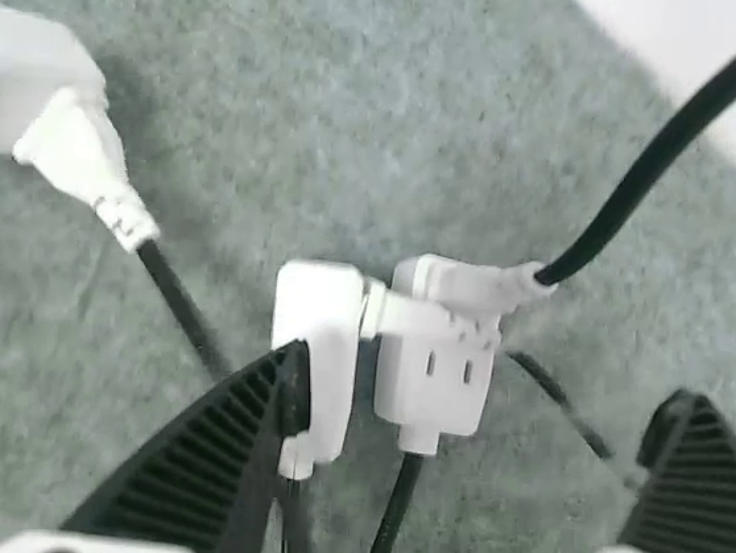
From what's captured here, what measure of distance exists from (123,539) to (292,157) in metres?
0.122

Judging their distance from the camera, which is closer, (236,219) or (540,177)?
(236,219)

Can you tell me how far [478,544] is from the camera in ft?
0.612

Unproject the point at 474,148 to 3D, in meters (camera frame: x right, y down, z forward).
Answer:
(0.036, -0.043, 0.201)

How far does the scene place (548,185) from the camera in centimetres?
21.1

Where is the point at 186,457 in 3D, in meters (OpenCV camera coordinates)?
(-0.028, 0.028, 0.093)

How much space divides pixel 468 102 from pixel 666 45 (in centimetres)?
9.2

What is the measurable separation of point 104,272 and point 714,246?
218 mm

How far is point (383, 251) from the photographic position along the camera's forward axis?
0.609ft

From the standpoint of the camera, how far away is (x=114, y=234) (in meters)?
0.158

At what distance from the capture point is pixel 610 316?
213 mm

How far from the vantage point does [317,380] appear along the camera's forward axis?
14.8 cm

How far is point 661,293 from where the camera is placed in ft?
0.730

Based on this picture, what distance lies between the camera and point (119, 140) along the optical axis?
16.1 centimetres

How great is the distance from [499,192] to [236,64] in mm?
95

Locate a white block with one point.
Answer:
[318, 345]

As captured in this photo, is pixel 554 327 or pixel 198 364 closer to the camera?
pixel 198 364

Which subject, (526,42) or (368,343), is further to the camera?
(526,42)
